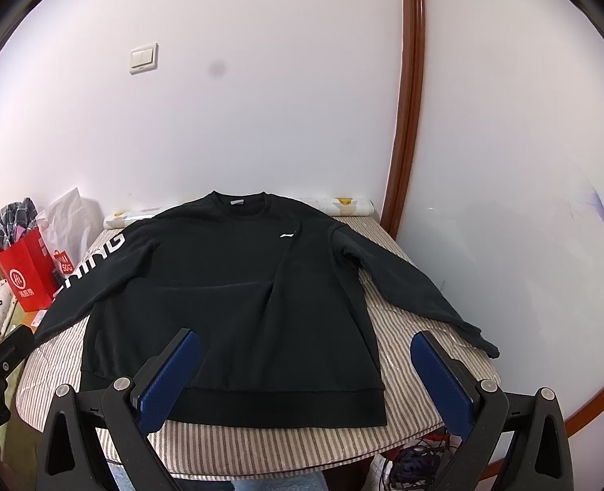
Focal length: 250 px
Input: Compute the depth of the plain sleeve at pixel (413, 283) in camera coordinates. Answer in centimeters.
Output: 47.8 cm
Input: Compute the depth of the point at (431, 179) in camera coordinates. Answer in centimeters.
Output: 66.3 cm
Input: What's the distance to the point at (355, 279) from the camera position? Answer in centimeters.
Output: 49.0 cm
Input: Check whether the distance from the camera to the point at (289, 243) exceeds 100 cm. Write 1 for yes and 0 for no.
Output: 0
